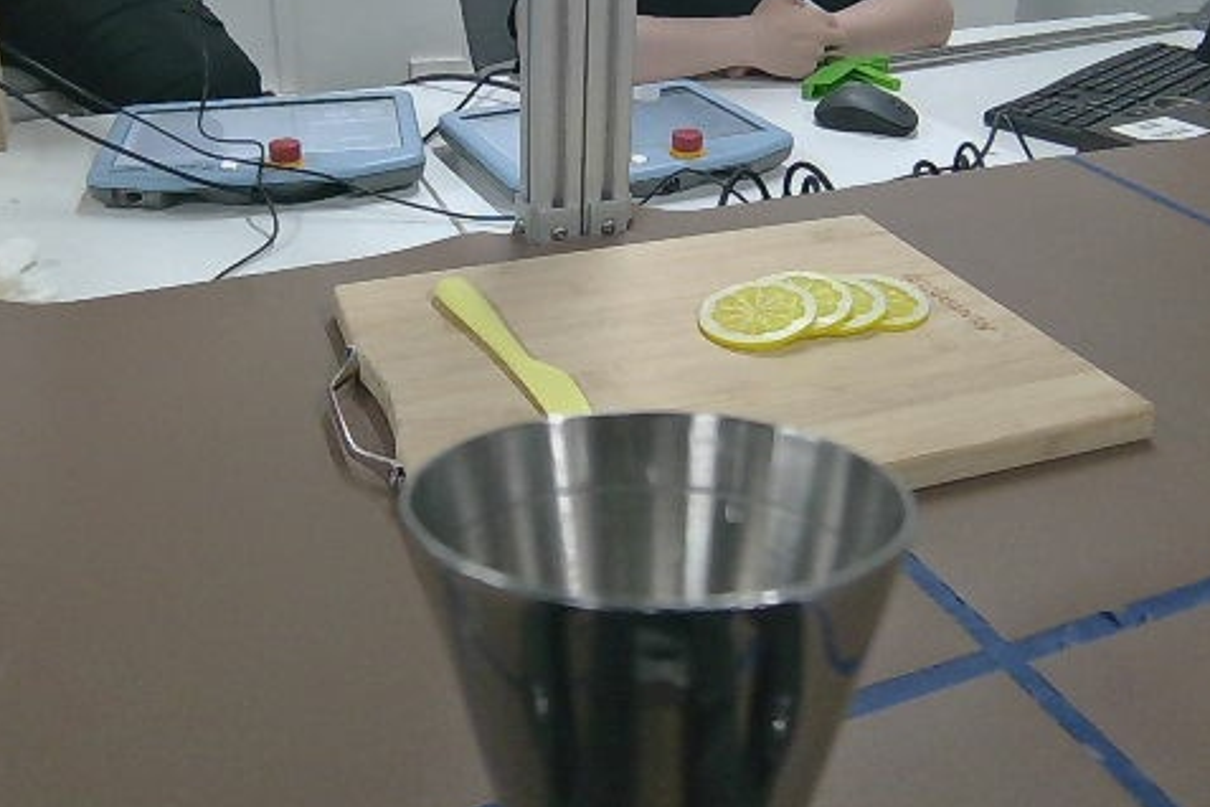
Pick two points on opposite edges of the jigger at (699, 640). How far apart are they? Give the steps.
Real size ≈ 3.7 cm
Opposite edges: (447, 640), (868, 640)
Size in the image = 868 − 447 = 421 px
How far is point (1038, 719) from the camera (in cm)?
38.2
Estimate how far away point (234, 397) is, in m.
0.558
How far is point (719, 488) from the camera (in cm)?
13.5
